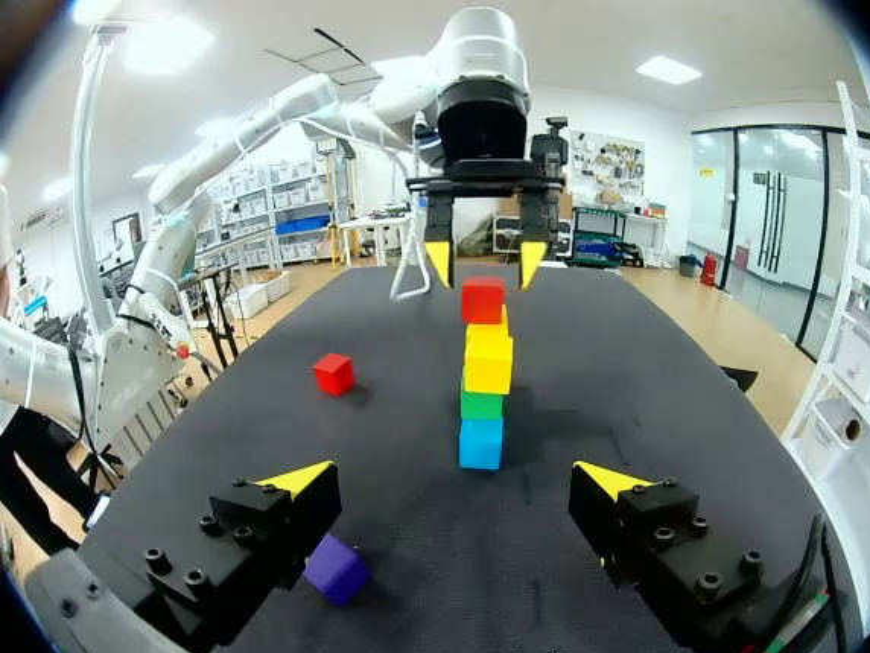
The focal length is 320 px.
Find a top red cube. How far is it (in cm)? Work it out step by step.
Location: (482, 297)
Opposite edges: (482, 277), (482, 323)
Span in the image = 323 - 277 = 46 px
Real span ≈ 3.4 cm
Depth = focal length × real span / span in the image = 320 × 3.4 / 46 = 23.7 cm
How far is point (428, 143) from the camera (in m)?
0.28
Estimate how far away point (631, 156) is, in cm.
354.8
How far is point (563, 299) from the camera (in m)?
0.55
